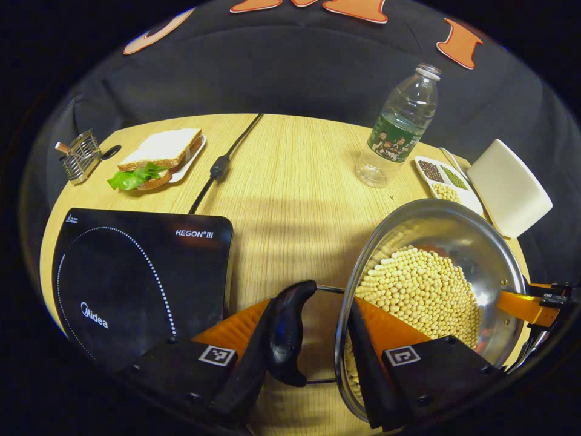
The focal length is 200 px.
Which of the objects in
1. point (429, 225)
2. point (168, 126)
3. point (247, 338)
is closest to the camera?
point (247, 338)

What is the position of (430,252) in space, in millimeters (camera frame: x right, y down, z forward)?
(165, 47, 182)

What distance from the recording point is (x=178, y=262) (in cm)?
13.2

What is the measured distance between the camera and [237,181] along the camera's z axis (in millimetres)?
253

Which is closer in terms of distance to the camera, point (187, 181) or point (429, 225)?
point (429, 225)

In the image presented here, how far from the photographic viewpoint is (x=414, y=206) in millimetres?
149

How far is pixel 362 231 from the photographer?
22.3 cm

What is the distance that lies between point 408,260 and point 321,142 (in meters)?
0.282

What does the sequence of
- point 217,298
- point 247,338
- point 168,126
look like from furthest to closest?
point 168,126 > point 217,298 > point 247,338

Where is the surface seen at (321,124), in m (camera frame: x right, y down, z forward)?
(0.065, -0.245, 0.394)

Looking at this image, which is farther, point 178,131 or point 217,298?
point 178,131

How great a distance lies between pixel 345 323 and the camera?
0.099m

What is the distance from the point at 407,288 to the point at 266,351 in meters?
0.155

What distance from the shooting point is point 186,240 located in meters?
0.143

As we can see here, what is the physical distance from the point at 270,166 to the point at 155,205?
0.178 metres

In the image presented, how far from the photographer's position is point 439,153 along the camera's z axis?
1.339ft

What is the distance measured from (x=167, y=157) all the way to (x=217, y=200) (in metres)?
0.108

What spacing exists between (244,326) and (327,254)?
0.411 feet

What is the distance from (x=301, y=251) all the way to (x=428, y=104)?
0.842 ft

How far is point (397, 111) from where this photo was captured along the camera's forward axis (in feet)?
0.587

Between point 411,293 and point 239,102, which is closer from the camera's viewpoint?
point 411,293

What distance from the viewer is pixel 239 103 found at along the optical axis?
39.9 cm

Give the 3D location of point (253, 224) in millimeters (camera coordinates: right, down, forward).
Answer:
(-41, 9, 213)
